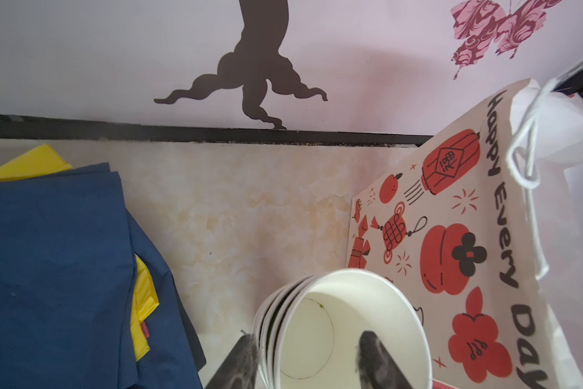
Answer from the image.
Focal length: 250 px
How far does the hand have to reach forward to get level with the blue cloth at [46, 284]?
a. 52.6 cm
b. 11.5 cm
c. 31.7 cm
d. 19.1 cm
b.

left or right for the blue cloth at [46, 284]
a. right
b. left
b.

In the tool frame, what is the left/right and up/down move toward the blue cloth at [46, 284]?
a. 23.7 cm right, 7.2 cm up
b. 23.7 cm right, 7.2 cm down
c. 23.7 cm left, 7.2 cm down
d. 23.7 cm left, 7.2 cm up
c.

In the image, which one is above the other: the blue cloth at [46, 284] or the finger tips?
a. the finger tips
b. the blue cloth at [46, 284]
b.

